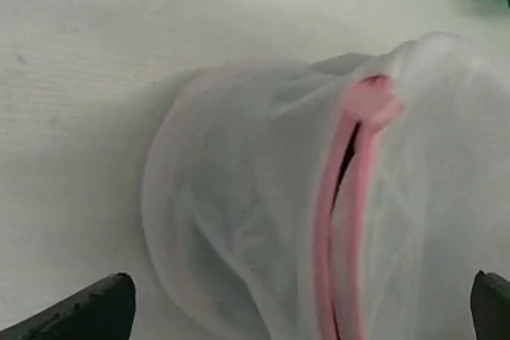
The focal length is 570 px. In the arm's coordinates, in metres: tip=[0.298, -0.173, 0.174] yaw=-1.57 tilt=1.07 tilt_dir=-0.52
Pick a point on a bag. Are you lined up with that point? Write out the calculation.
Bag: at (327, 202)
Where the gripper would land if it went straight down: (80, 246)
Error right in the image ≈ 0.031 m
Error up in the image ≈ 0.021 m
Image right, in the arm's axes = (cos(yaw), sin(yaw)) = (cos(-1.57), sin(-1.57)) = (0.001, -1.000)
Image up, in the arm's axes = (-sin(yaw), cos(yaw)) = (1.000, 0.001)
Move = error right × image right + error up × image up = 0.031 × (0.001, -1.000) + 0.021 × (1.000, 0.001) = (0.021, -0.031) m
New position = tip + move = (0.298, -0.173) + (0.021, -0.031) = (0.319, -0.204) m
Distance to move = √(0.021² + (-0.031)²) = 0.037 m
Lined up (within 0.02 m)? 0.037 ≥ 0.02, so no
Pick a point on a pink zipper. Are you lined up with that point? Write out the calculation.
Pink zipper: at (370, 103)
Where the gripper would land if it went straight down: (80, 246)
Error right in the image ≈ 0.036 m
Error up in the image ≈ 0.053 m
Image right, in the arm's axes = (cos(yaw), sin(yaw)) = (cos(-1.57), sin(-1.57)) = (0.001, -1.000)
Image up, in the arm's axes = (-sin(yaw), cos(yaw)) = (1.000, 0.001)
Move = error right × image right + error up × image up = 0.036 × (0.001, -1.000) + 0.053 × (1.000, 0.001) = (0.053, -0.036) m
New position = tip + move = (0.298, -0.173) + (0.053, -0.036) = (0.351, -0.209) m
Distance to move = √(0.053² + (-0.036)²) = 0.064 m
Lined up (within 0.02 m)? 0.064 ≥ 0.02, so no
